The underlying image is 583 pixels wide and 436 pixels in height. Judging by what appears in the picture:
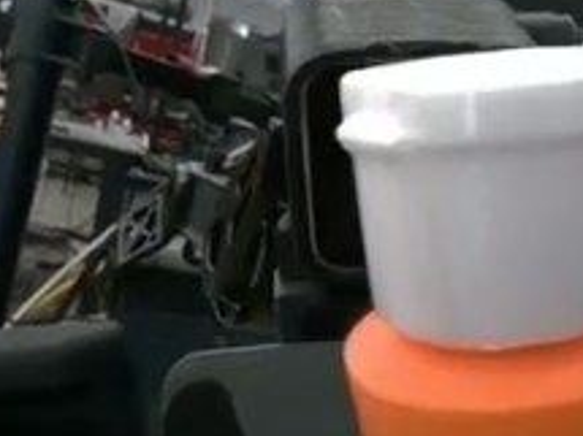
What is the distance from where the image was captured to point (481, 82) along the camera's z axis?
2.51 inches

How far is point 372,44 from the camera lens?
0.153 metres

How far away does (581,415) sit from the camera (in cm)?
6.5

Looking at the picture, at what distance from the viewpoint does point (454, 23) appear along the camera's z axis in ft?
0.533

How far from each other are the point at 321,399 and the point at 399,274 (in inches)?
2.84

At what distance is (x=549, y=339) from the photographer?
0.067m

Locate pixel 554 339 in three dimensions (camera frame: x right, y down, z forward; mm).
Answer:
(21, 9, 67)

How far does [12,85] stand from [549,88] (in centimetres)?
102.0

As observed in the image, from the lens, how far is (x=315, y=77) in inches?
6.06

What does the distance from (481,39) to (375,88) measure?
0.092 meters

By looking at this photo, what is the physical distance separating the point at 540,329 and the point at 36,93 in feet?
3.317

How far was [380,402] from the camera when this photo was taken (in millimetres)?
72

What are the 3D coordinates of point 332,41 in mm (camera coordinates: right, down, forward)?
(8, -29, 155)

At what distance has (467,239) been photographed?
0.066 meters

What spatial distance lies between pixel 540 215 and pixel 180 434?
92 millimetres

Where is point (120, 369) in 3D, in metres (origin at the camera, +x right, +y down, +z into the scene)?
(-0.028, 0.026, 0.158)

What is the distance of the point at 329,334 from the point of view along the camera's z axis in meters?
0.173
